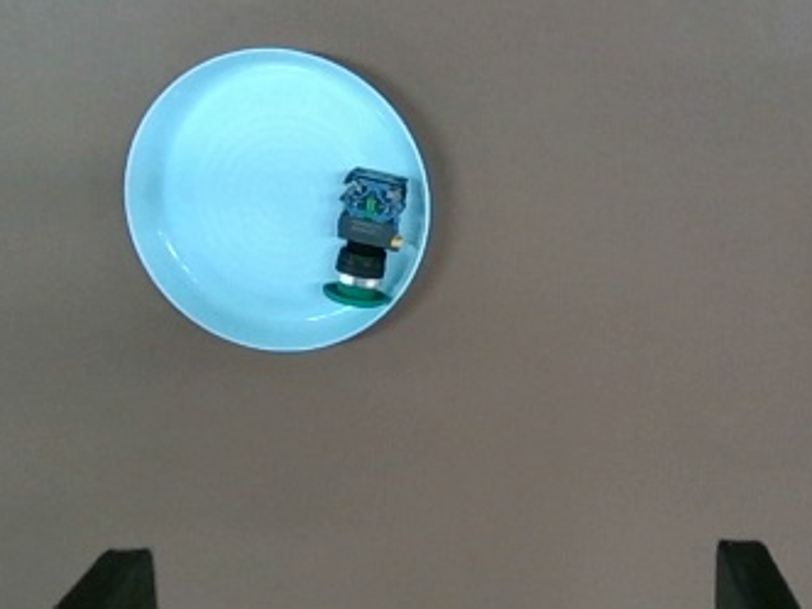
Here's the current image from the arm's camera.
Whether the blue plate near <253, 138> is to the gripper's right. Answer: no
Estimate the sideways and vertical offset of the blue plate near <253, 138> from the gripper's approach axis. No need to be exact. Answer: Go 14 cm to the left and 7 cm up.
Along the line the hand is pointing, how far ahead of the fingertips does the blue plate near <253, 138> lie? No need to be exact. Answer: Estimated 42 cm.
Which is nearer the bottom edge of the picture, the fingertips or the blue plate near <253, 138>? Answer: The fingertips are nearer the bottom of the picture than the blue plate near <253, 138>.
